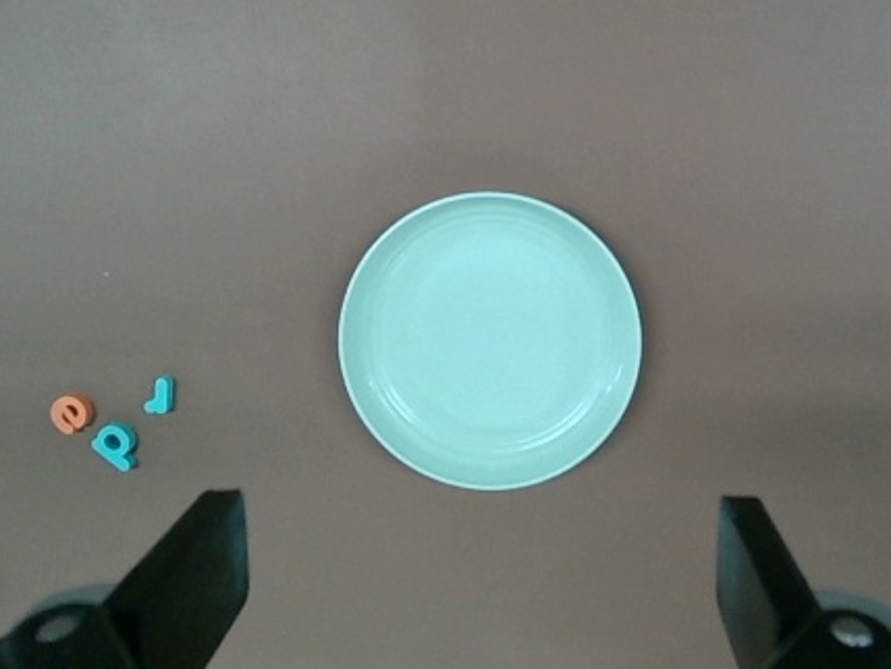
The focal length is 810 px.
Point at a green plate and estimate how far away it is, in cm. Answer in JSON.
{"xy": [489, 320], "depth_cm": 54.5}
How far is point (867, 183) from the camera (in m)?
0.533
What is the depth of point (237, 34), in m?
0.539
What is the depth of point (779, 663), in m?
0.102
